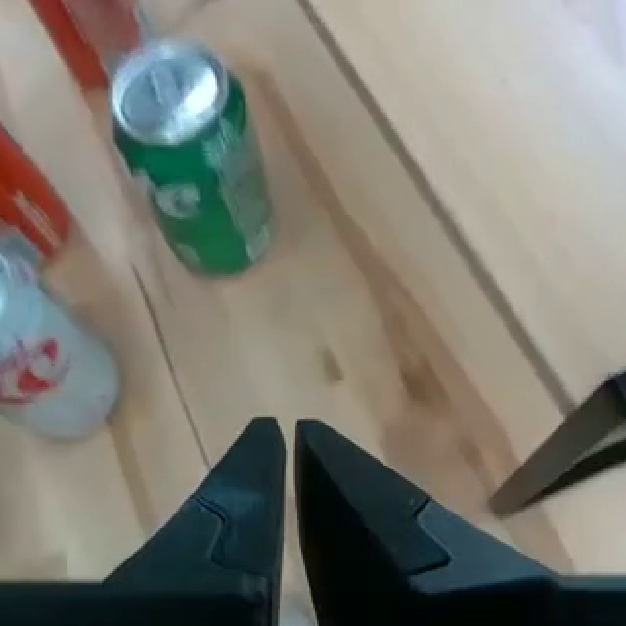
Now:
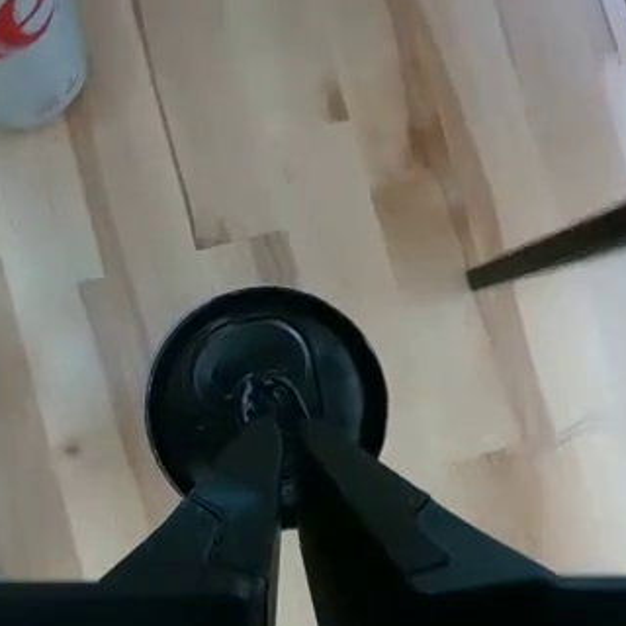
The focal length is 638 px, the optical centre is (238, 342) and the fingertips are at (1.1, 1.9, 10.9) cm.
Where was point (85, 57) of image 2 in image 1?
[117, 374]
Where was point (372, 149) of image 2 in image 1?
[371, 399]
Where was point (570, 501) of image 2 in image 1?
out of view
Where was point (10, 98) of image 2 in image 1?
[54, 421]
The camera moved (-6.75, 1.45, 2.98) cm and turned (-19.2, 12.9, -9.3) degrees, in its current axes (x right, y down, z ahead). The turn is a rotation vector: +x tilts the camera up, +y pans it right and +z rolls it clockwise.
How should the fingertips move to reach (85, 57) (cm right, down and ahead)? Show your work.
In image 1: (117, 374)
Lens distortion: small
Corrected for the turn = (117, 374) rotated by (19.2, -12.9, 9.3) degrees = (-37, 113)
Disparity in x = -37 - 85 = -122 px
Pixels from centre = -37 - 238 = -275 px
Depth = (focal length × move right - pixels from centre × move ahead) / disparity = (638 × (-6.75) - (-275) × 2.98) / (-122) = (-4306.5 - (-819.5)) / (-122) = -3487 / (-122) = 28.6 cm
Right of the camera = (x - centre x) × depth / focal length = (85 - 238) × 28.6 / 638 = -6.9 cm
Down from the camera = (y - centre y) × depth / focal length = (57 - 342) × 28.6 / 638 = -12.8 cm
From the fingertips = (right, down, depth) - fingertips = (-6.9, -12.8, 28.6) - (1.1, 1.9, 10.9) = (-8.0, -14.7, 17.7) cm
Between the fingers? no
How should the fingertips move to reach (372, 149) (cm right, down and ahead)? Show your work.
In image 1: (371, 399)
Lens distortion: small
Corrected for the turn = (371, 399) rotated by (19.2, -12.9, 9.3) degrees = (233, 192)
Disparity in x = 233 - 372 = -139 px
Pixels from centre = 233 - 238 = -5 px
Depth = (focal length × move right - pixels from centre × move ahead) / disparity = (638 × (-6.75) - (-5) × 2.98) / (-139) = (-4306.5 - (-14.9)) / (-139) = -4291.6 / (-139) = 30.9 cm
Right of the camera = (x - centre x) × depth / focal length = (372 - 238) × 30.9 / 638 = 6.5 cm
Down from the camera = (y - centre y) × depth / focal length = (149 - 342) × 30.9 / 638 = -9.3 cm
From the fingertips = (right, down, depth) - fingertips = (6.5, -9.3, 30.9) - (1.1, 1.9, 10.9) = (5.4, -11.2, 20.0) cm
Between the fingers? no
